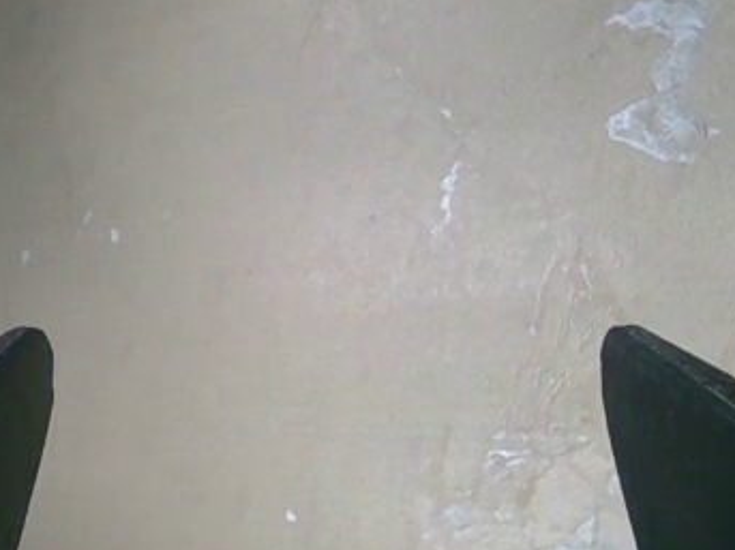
Looking through the camera, the surface at [155, 298] is about 45.2 cm away.
From where the picture was taken, the surface at [9, 373] is about 12.7 cm away.
The picture puts the surface at [718, 531] at a depth of 10.7 cm.
The camera sees the surface at [363, 1] at a depth of 38.1 cm.
